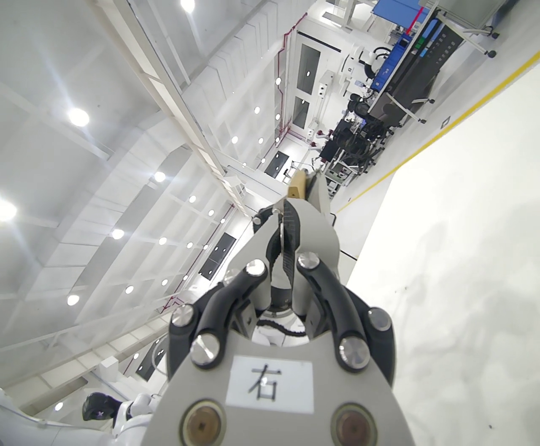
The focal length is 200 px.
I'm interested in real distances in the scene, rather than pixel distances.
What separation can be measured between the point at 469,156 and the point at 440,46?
272.8 cm

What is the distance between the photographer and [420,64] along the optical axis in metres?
2.253

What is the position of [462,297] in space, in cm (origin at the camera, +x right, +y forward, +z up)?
(20.4, 21.1, -9.6)

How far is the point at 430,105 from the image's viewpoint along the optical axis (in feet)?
9.079

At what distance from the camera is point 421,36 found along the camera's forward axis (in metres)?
2.034

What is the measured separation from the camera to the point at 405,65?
2396mm

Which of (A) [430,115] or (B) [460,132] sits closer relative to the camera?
(B) [460,132]

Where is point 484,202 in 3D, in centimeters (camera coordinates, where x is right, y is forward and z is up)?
(26.3, 24.3, 0.9)

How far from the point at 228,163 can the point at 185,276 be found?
3975mm

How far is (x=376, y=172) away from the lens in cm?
373.5

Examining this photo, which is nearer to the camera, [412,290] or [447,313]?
[447,313]

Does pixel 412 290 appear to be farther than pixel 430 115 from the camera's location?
No

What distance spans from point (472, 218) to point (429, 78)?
10.028ft

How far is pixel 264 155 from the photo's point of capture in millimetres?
7064

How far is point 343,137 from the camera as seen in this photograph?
4588mm

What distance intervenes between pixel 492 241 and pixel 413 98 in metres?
3.277

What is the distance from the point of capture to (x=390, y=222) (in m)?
0.465
